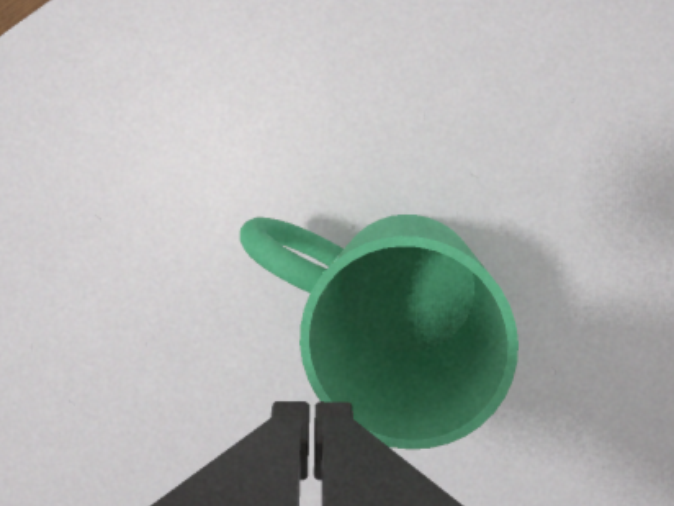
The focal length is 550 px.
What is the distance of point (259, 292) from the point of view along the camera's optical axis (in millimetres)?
264

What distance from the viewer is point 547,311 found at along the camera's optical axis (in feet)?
0.815

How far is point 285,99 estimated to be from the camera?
0.249 metres

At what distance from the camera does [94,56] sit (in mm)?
258

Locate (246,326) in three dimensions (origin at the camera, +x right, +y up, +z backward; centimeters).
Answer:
(-4.4, -3.5, -26.8)

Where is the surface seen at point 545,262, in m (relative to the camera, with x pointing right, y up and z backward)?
(0.092, -0.004, -0.245)

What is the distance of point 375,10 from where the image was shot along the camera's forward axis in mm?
238

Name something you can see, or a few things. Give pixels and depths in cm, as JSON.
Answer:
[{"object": "mug", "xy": [396, 325], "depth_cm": 25.4}]

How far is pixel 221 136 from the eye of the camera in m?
0.256

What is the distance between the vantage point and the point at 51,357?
284 millimetres

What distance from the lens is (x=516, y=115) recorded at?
9.35 inches
